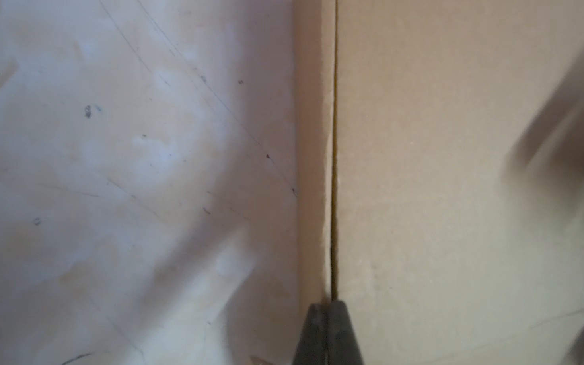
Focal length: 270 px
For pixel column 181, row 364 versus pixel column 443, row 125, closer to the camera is pixel column 443, row 125.
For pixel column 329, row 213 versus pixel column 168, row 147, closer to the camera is pixel column 329, row 213.
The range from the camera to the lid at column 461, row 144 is 98 mm.
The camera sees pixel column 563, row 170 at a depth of 111 mm.
